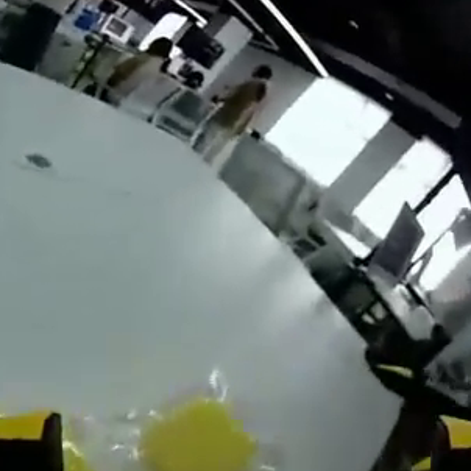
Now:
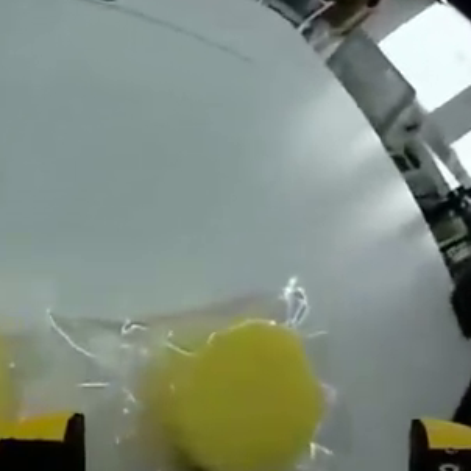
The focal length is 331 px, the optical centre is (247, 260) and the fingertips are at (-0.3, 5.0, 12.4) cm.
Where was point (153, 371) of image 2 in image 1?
[147, 436]
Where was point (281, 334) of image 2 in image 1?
[213, 403]
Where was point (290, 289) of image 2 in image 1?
[214, 378]
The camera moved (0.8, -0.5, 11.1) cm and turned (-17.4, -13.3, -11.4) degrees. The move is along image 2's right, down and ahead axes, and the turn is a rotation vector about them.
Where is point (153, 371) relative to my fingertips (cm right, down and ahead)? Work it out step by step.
In image 1: (147, 436)
Lens distortion: too large to triangulate
Depth ≈ 15.0 cm
Right of the camera ≈ -4.6 cm
Down from the camera ≈ 5.4 cm
From the fingertips = (right, down, depth) - fingertips = (-4.6, 5.4, 15.0) - (-0.3, 5.0, 12.4) = (-4.3, 0.4, 2.6) cm
If I closed now, would that point be between the fingertips? no
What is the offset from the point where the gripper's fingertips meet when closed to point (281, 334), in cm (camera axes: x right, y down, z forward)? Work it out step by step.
In image 1: (213, 403)
Lens distortion: too large to triangulate
Depth ≈ 15.4 cm
Right of the camera = (x - centre x) * depth / focal length = (281 - 247) * 15.4 / 331 = 1.6 cm
Down from the camera = (y - centre y) * depth / focal length = (334 - 260) * 15.4 / 331 = 3.4 cm
From the fingertips = (right, down, depth) - fingertips = (1.6, 3.4, 15.4) - (-0.3, 5.0, 12.4) = (1.9, -1.6, 3.0) cm
If I closed now, would that point be between the fingertips? no
